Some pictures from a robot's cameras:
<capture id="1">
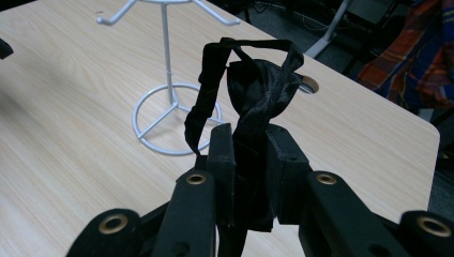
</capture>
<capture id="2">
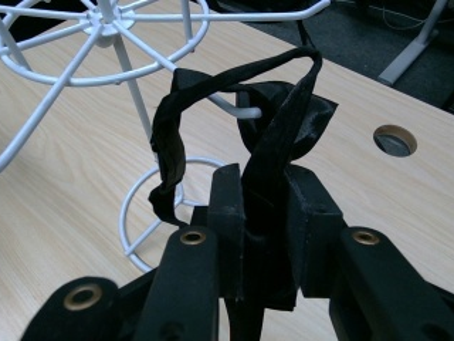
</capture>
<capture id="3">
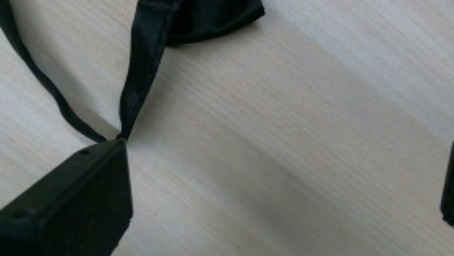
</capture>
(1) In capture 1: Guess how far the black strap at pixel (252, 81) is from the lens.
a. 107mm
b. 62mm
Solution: a
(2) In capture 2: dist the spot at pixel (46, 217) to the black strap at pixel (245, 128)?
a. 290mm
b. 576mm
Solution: a
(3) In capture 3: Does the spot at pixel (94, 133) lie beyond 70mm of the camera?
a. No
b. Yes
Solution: b
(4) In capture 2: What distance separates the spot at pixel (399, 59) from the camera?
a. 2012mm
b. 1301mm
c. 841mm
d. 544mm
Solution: b
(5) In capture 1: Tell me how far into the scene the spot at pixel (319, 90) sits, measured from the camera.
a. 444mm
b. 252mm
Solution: a
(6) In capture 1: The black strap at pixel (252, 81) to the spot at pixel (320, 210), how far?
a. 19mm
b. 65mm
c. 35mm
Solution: b
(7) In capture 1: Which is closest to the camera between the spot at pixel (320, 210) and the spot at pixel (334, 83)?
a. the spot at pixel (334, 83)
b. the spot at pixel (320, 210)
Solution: b
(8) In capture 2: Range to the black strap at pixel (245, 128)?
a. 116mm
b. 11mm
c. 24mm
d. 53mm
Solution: a
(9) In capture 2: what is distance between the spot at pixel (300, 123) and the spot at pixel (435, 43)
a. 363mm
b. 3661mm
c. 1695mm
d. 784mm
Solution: c
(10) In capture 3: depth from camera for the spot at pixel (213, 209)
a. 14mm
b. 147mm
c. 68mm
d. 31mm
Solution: b
